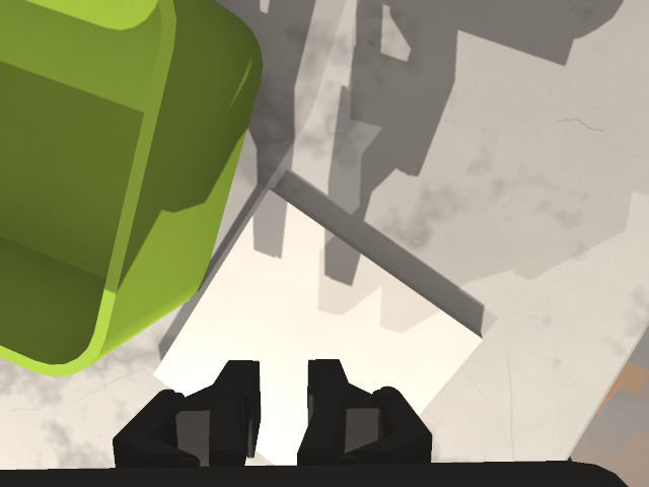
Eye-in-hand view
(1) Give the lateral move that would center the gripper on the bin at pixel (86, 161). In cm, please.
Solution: left 8.0 cm
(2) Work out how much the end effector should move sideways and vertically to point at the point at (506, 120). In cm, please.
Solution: right 7.5 cm, then up 8.6 cm
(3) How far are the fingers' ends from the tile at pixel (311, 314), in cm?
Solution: 3.3 cm
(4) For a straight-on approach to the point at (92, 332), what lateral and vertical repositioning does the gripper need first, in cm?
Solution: left 6.4 cm, then up 1.7 cm
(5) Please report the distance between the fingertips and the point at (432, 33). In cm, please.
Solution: 12.8 cm
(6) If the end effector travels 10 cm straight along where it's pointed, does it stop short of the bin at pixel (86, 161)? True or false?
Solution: false
